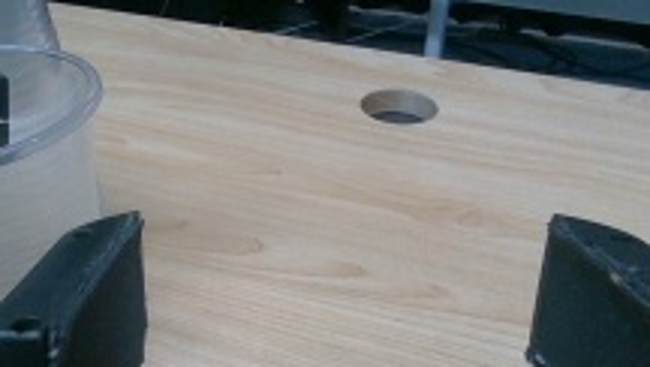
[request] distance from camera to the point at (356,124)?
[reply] 16.2 inches
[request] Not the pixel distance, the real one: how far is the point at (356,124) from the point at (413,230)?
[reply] 4.3 inches
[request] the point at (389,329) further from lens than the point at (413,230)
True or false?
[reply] false
